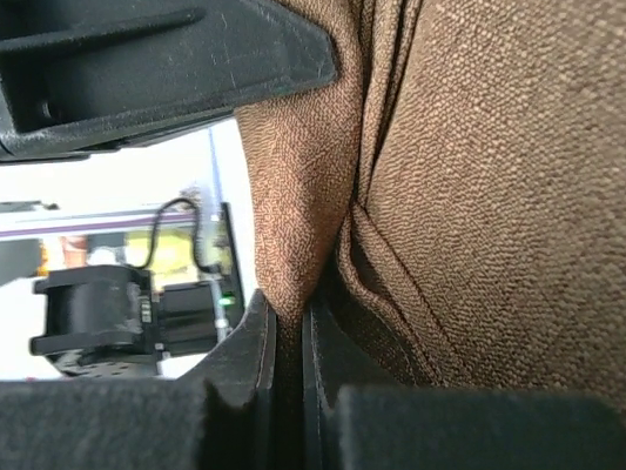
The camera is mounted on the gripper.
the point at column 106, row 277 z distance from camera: 35.3 cm
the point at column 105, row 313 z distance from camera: 33.7 cm
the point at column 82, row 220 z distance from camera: 70.2 cm
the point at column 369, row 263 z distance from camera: 13.1 cm
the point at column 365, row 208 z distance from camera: 13.3 cm
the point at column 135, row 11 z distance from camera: 11.5 cm
